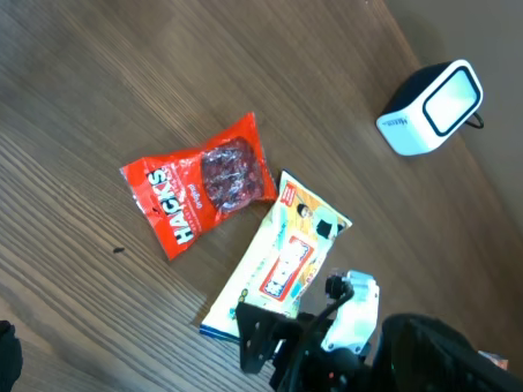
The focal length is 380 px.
In the picture, would the packet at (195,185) be moved right or left to get to the small white box-shaped scanner?
right

Based on the photo, is the small white box-shaped scanner narrow enough to grip with fingers that open to 20cm? Yes or no?
yes

With respect to the picture, does the small white box-shaped scanner head down or up to reach the packet?
down

